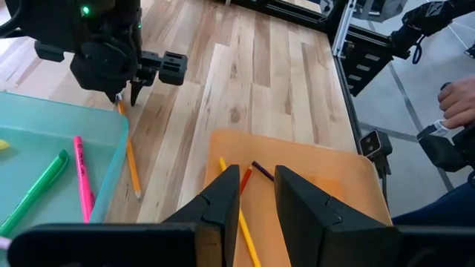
(1) Shove the orange pencil near <134, 175> toward the dark pencil near <256, 164>: does it go right or left in this picture?
Solution: right
(2) Is the magenta pink pen near <86, 196> closer to the image's right edge than to its left edge?
Solution: no
(3) Is the gripper's horizontal pixel coordinate larger or smaller than the magenta pink pen near <86, 196>'s, when x is measured from the left edge of the camera image?
Solution: larger
(4) If the orange pencil near <134, 175> and the dark pencil near <256, 164> swapped places, which one would move leftward in the picture, the dark pencil near <256, 164> or the orange pencil near <134, 175>?
Solution: the dark pencil
